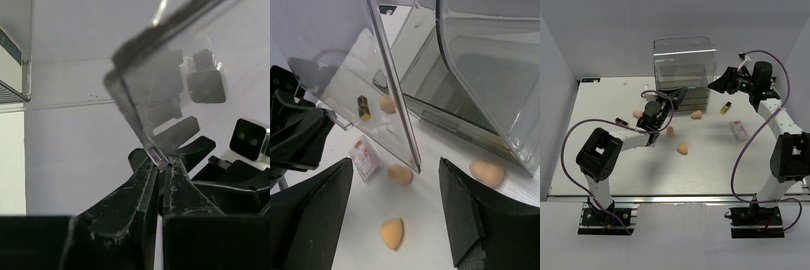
[INFO] the point at [46, 212] camera range: 0.706 m.
[INFO] d(the point at [142, 246], the point at [47, 61]): 0.742 m.
[INFO] the point at [111, 241] depth from viewpoint: 0.047 m.
[INFO] the point at [110, 122] distance to camera: 0.741 m.
[INFO] less depth (the point at [142, 246] vs the point at [81, 33]): The point at [142, 246].
[INFO] camera-to-point at [45, 9] distance: 0.573 m.
